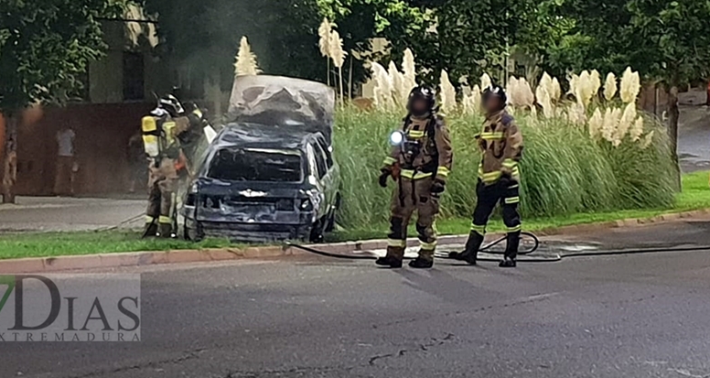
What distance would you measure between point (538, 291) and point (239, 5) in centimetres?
1665

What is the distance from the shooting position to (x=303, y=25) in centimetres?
2767

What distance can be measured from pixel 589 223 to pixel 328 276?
309 inches

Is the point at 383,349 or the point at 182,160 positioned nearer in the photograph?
the point at 383,349

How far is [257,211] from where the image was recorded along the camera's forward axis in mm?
15375

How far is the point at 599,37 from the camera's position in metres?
27.4

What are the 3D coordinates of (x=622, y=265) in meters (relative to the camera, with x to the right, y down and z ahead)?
(2.98, 0.86, 14.82)

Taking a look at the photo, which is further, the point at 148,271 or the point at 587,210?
the point at 587,210

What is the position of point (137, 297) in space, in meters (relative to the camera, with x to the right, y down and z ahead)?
(-1.82, 0.91, 11.29)

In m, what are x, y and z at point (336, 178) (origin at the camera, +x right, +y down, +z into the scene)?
(-0.24, -0.13, 17.18)

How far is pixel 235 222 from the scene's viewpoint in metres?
15.3

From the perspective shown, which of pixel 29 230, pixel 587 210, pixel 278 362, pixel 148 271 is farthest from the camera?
pixel 587 210

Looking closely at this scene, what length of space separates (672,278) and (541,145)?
23.7 ft

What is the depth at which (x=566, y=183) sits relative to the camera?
68.3 ft

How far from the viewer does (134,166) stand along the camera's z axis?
1240 inches

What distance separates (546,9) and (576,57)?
3.89 ft

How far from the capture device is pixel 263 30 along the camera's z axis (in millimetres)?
27808

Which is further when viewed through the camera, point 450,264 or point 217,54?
point 217,54

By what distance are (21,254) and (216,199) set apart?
108 inches

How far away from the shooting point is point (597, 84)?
22876 mm

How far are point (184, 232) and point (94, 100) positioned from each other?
15.9m

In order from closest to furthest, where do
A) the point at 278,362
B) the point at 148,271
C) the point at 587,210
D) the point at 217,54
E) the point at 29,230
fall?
1. the point at 278,362
2. the point at 148,271
3. the point at 29,230
4. the point at 587,210
5. the point at 217,54

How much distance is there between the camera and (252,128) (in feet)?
53.9
